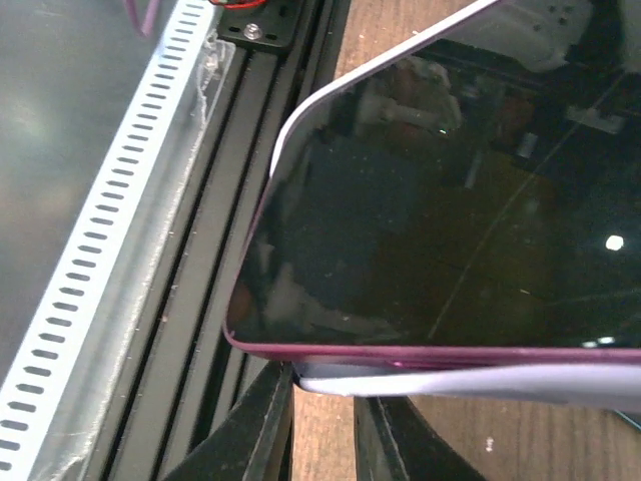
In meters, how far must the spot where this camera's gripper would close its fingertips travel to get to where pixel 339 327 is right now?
0.023

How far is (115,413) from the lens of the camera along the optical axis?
25.2 centimetres

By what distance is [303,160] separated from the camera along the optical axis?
107mm

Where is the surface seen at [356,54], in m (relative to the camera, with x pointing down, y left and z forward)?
(-0.178, -0.036, 0.372)

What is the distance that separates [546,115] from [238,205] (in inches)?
10.13

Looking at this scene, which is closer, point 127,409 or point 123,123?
point 127,409

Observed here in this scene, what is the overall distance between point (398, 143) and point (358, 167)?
0.011 metres

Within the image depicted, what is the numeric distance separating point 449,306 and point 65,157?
34.2cm

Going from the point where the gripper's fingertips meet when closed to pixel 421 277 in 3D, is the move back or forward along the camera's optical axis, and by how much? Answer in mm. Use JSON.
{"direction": "back", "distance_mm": 17}

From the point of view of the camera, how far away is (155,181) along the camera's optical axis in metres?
0.310

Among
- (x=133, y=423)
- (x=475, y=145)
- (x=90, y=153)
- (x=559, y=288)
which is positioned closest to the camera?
(x=559, y=288)

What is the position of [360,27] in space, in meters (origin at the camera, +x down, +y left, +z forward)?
(-0.211, -0.041, 0.384)

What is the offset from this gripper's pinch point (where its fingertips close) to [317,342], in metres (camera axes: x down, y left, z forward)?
(-0.014, 0.002, -0.015)

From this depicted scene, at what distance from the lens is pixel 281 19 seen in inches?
14.49

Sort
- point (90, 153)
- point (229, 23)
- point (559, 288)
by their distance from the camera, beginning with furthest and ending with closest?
point (229, 23) → point (90, 153) → point (559, 288)

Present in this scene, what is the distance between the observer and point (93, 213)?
29.8cm

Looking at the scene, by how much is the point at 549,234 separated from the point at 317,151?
0.060m

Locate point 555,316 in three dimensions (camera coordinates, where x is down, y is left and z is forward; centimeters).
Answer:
(1.2, -3.8, 6.3)

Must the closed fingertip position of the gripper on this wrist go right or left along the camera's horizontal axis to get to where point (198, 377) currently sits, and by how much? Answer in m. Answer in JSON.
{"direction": "left", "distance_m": 0.083}

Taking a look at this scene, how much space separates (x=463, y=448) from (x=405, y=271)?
0.779 ft

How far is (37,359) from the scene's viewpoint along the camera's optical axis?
0.259 m

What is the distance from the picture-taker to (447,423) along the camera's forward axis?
0.265 meters

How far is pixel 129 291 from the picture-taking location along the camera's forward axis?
11.01 inches

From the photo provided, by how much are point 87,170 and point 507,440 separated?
37.1cm

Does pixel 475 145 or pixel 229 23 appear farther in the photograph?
pixel 229 23

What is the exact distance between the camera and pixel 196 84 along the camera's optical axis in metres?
0.344

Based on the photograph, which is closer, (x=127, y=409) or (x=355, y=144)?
(x=355, y=144)
